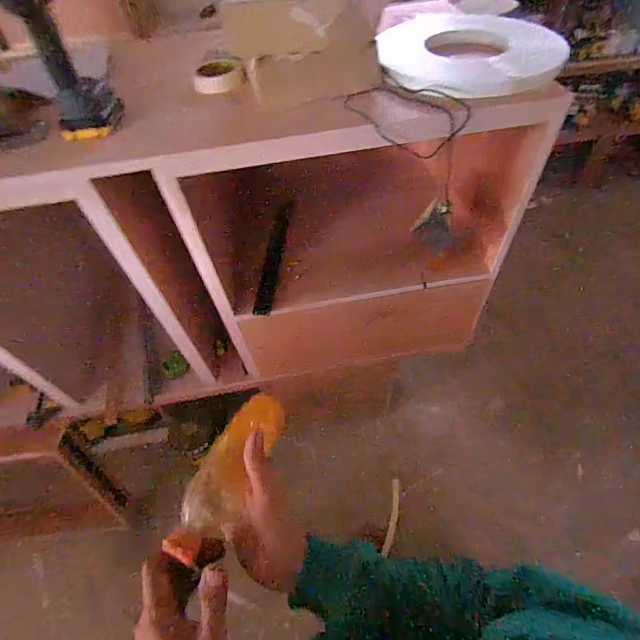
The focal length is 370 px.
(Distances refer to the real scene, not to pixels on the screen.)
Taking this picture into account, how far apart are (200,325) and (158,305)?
152mm

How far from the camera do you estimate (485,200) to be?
2.536 ft

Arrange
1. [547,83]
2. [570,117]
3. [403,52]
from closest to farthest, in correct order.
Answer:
1. [547,83]
2. [403,52]
3. [570,117]

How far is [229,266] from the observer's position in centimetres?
79.4

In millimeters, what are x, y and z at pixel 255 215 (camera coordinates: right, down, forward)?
(-131, -212, 745)

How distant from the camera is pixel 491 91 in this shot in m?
0.61

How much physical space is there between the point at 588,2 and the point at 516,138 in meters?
1.62

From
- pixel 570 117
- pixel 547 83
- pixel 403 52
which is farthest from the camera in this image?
pixel 570 117

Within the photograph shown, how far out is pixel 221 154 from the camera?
67.2 centimetres

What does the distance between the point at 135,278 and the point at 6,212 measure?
0.23 m

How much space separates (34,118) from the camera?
66.5 cm

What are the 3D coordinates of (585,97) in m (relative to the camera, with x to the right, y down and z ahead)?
(1.389, -1.175, 1.930)

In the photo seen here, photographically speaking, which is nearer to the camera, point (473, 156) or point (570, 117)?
point (473, 156)

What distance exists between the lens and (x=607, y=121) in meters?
1.94

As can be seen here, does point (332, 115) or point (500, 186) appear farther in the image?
point (500, 186)

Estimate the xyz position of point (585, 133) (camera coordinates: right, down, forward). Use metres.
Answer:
(1.427, -1.015, 1.985)

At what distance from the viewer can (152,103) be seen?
1.05 metres

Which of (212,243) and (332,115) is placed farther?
(212,243)

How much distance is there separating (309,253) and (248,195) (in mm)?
173

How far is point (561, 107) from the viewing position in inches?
25.00

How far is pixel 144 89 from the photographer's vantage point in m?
1.02

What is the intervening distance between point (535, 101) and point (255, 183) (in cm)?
51.5

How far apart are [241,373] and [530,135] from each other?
0.91 m
